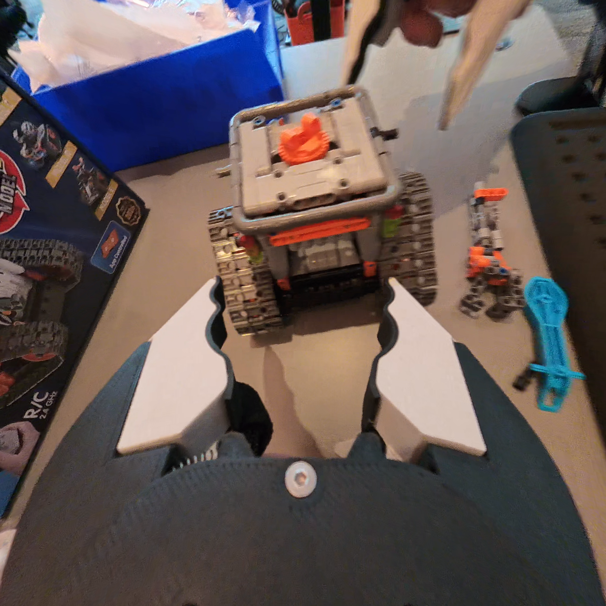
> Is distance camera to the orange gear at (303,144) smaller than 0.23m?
yes
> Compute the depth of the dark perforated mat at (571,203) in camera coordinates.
approx. 0.204m
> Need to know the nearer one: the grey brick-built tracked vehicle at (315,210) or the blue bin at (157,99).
the grey brick-built tracked vehicle
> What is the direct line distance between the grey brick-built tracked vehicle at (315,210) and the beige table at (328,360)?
approx. 0.127m
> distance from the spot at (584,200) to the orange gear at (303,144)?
approx. 0.235m
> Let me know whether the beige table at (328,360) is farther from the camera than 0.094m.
yes
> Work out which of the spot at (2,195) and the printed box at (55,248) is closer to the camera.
the spot at (2,195)
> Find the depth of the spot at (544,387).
approx. 0.170m
